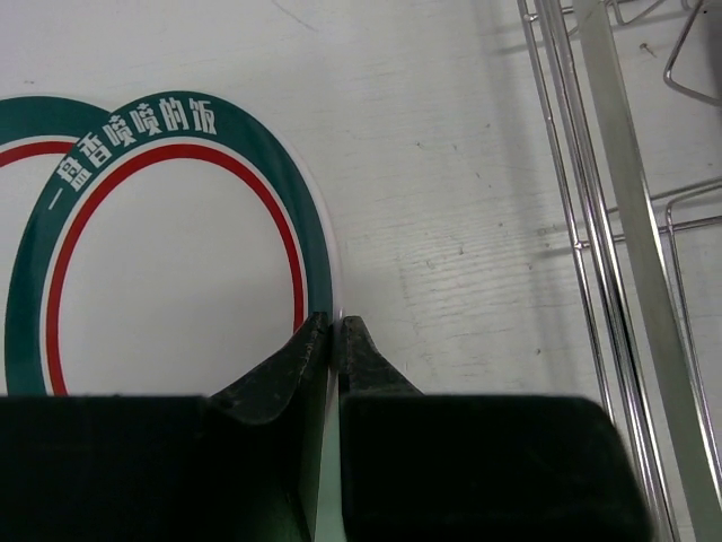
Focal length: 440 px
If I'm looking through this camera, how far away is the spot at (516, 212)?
It's roughly 22.5cm from the lens.
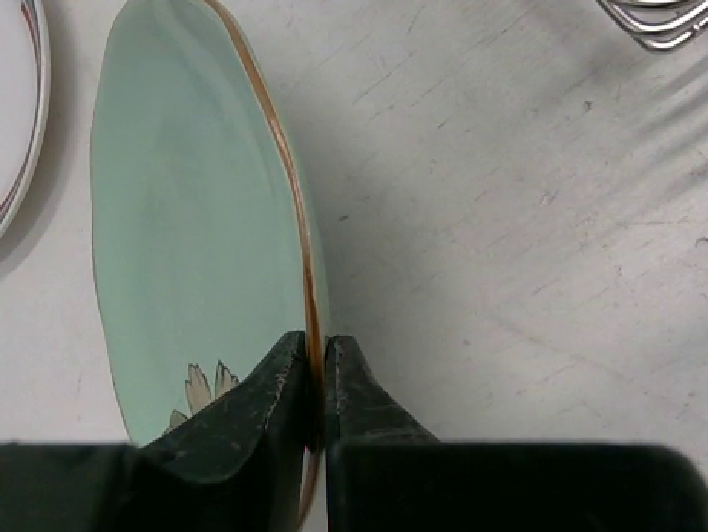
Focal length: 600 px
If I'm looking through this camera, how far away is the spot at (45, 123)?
It's roughly 29.8cm from the lens.
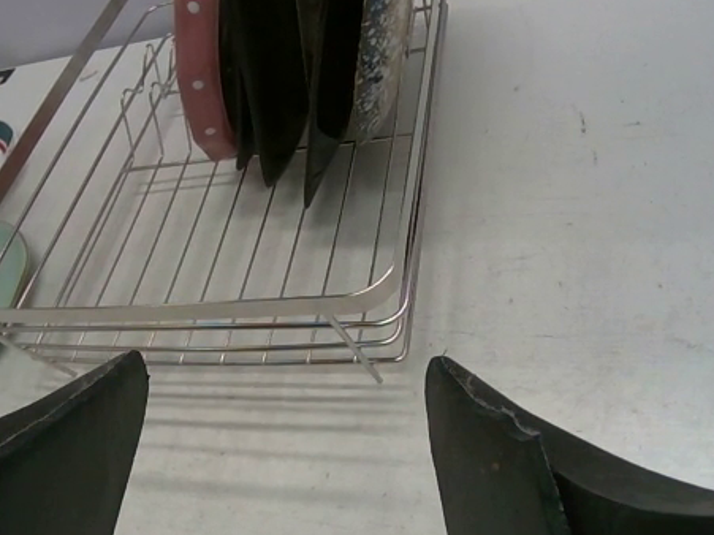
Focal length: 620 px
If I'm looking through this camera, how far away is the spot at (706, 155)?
It's roughly 41.7cm from the lens.
